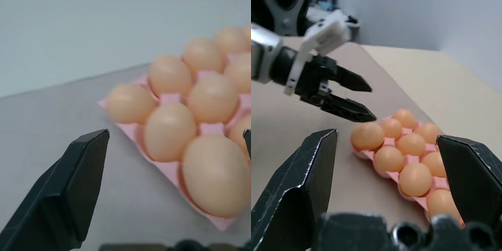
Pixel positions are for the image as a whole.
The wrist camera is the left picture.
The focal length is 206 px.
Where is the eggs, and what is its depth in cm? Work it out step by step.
Location: (216, 174)
Endpoints: (198, 137), (236, 214)
Apparent span = √((236 − 198)² + (214 − 137)²) = 86 px
True span ≈ 5.1 cm
Depth = focal length × true span / apparent span = 206 × 5.1 / 86 = 12.2 cm
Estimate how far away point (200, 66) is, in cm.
19.8
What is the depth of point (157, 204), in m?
0.15
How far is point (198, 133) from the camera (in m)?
0.15
